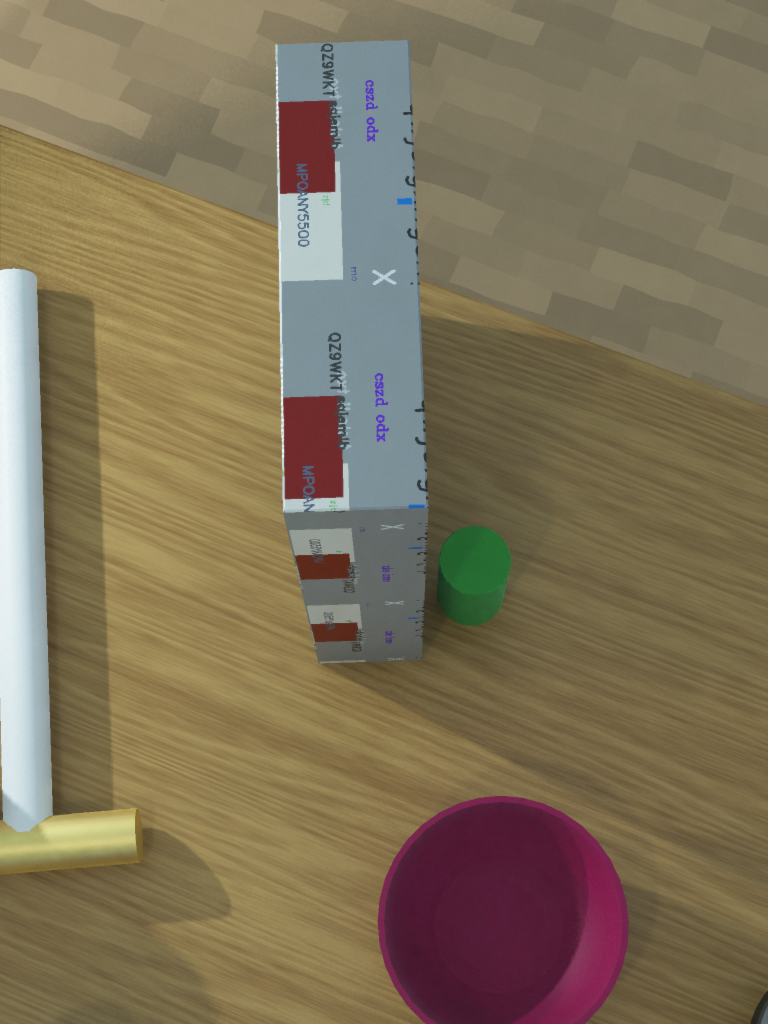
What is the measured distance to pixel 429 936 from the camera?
867 millimetres

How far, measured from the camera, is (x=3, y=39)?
176.6 centimetres

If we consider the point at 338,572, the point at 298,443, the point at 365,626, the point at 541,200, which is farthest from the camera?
the point at 541,200

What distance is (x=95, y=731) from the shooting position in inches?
35.64

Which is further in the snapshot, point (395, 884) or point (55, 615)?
point (55, 615)

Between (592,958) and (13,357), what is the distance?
0.429 metres

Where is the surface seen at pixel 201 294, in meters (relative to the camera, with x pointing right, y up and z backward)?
(-0.101, 0.120, -0.973)

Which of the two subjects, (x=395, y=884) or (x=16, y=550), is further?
(x=16, y=550)

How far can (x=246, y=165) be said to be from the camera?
5.652 ft

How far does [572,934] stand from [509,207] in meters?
0.980

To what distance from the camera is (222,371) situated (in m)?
0.960

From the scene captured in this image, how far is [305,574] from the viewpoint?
73.6cm

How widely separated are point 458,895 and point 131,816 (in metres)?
0.167

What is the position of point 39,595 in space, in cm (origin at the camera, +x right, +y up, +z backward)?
(-17.7, -4.3, -90.5)

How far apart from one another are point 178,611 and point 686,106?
1.014 meters

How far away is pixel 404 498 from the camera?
2.127ft

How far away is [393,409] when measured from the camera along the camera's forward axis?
65.8 centimetres

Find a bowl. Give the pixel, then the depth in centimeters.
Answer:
[503,917], 87.3 centimeters
